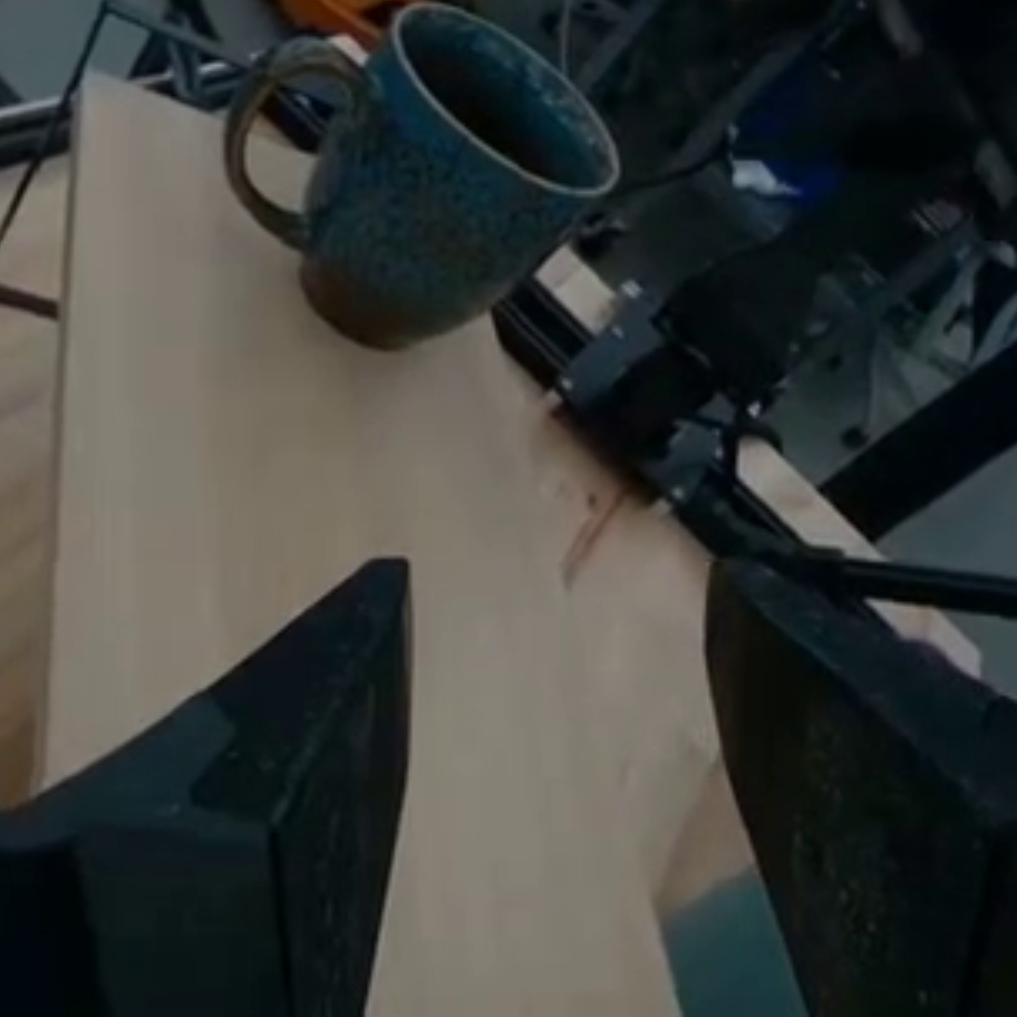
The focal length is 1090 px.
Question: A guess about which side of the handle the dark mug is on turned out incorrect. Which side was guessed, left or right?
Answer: Left.

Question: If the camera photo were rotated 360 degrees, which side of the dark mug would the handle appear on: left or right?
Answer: Left.

